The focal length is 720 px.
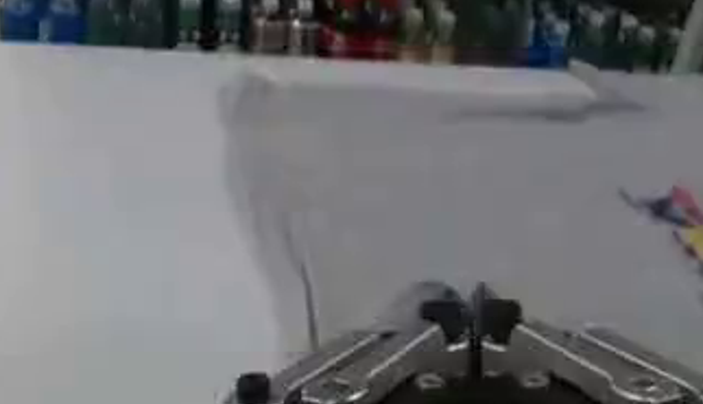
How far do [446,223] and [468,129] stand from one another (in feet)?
0.444

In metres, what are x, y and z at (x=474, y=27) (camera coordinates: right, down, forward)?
(0.253, -0.356, 1.428)

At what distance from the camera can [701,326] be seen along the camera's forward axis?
39.4 centimetres

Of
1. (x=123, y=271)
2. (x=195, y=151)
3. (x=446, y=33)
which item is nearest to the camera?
(x=123, y=271)

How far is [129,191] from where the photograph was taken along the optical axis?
0.442 metres

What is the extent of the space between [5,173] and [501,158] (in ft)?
1.066

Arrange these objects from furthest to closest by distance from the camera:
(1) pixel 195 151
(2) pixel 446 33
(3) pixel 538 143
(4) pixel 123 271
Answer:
1. (2) pixel 446 33
2. (3) pixel 538 143
3. (1) pixel 195 151
4. (4) pixel 123 271

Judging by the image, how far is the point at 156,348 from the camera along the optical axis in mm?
344

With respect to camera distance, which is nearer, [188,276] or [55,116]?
[188,276]

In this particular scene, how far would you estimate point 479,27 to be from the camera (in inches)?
55.40

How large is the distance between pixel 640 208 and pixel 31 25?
1146mm

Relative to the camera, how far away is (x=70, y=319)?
13.88 inches

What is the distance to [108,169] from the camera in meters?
0.457

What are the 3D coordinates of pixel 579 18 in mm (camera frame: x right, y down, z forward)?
(498, -399, 1501)

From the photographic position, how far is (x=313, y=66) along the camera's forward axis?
2.040 feet

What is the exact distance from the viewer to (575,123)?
0.596 m

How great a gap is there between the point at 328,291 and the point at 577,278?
0.147 metres

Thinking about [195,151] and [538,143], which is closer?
[195,151]

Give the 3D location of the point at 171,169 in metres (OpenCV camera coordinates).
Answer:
(-0.111, -0.022, 0.465)

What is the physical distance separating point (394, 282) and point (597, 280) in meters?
0.123

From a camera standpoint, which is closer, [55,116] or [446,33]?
[55,116]

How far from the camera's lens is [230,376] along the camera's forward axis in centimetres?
33.5

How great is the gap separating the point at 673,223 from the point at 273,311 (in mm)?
284
